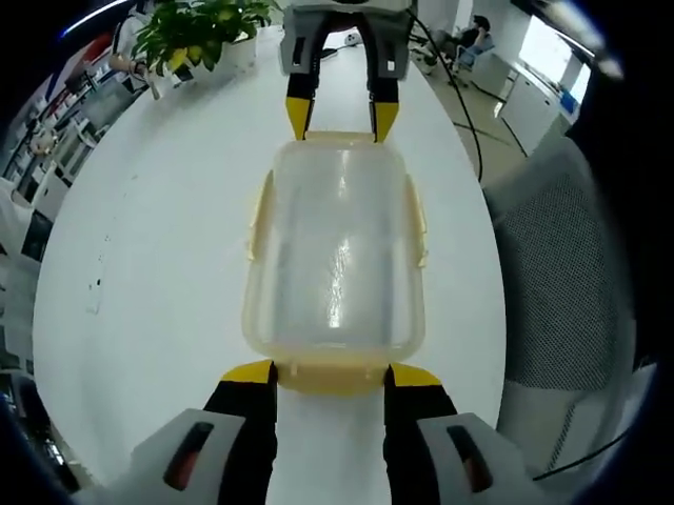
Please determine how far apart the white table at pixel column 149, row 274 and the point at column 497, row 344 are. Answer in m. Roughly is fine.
0.43 m or so.
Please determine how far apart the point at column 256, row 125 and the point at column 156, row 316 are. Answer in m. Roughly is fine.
0.32 m or so.
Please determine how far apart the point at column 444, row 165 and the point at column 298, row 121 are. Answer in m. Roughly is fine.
0.23 m or so.
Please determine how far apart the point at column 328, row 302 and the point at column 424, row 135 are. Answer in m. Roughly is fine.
0.32 m or so.
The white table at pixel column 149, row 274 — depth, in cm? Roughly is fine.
22 cm.
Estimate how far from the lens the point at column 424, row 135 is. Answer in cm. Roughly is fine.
Maybe 30 cm.
